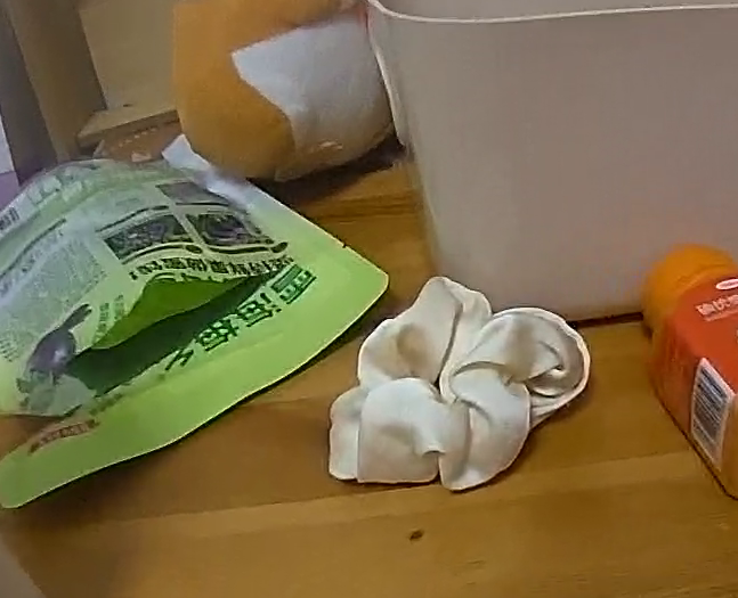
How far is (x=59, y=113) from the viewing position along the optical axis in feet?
1.751

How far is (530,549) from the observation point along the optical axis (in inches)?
8.59

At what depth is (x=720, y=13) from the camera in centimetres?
21.4

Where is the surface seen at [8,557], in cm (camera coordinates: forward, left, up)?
(19.3, 9.2, -6.1)

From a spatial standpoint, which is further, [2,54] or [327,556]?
[2,54]

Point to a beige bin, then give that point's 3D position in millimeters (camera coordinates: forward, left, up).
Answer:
[736, 104], at (233, -107, 61)

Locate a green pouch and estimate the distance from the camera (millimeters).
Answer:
(130,305), 297 millimeters

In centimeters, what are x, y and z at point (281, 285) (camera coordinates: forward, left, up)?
(33.4, 3.5, 0.6)

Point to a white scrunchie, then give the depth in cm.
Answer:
(448, 384), 23.1 cm

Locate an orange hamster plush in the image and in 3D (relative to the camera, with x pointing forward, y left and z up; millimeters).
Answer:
(278, 13), at (350, 41, 123)

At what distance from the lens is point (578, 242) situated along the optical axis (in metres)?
0.266

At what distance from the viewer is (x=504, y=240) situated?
0.268 meters

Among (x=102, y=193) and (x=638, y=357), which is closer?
(x=638, y=357)

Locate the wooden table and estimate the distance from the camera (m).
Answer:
(484, 573), 0.214 m

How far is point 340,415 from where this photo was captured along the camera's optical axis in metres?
0.245

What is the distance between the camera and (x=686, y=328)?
0.746ft

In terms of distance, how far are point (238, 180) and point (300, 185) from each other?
0.037 m

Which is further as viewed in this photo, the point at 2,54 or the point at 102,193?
the point at 2,54

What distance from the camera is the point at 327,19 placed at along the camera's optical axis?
0.357 m

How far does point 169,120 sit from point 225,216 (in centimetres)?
21.5

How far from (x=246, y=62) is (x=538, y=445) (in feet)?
0.674
